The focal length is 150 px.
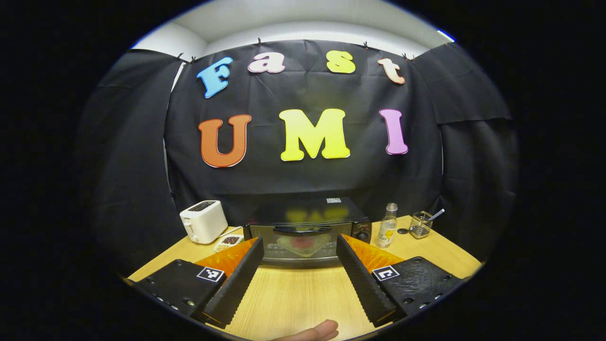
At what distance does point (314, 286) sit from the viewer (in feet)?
0.966

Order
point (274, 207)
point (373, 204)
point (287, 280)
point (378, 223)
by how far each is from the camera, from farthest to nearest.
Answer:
1. point (373, 204)
2. point (378, 223)
3. point (274, 207)
4. point (287, 280)

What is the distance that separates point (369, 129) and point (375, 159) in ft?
0.603

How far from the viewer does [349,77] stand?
67.1 cm

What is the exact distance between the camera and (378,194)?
2.370 ft

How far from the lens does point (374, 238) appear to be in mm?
488

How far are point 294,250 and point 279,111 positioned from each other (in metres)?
0.693

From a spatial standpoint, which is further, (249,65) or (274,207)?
(249,65)

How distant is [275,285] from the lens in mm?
300

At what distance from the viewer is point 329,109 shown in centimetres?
69.7

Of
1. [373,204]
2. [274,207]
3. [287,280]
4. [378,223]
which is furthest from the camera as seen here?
[373,204]

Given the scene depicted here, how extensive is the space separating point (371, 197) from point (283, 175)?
472 millimetres

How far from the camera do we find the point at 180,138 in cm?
64.2

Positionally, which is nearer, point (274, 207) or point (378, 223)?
point (274, 207)

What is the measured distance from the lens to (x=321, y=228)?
33.0 cm

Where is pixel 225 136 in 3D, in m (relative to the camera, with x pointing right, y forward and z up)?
(-0.398, 0.700, 0.222)

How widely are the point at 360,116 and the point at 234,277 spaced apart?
83.6 centimetres

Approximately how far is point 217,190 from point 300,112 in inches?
24.65

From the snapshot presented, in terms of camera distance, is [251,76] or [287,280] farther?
[251,76]

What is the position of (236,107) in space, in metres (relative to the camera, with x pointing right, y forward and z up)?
(-0.348, 0.689, 0.408)

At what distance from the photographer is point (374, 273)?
0.207 ft

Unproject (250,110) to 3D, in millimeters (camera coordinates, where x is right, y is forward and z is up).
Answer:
(-263, 697, 376)

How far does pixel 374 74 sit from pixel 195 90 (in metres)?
1.113
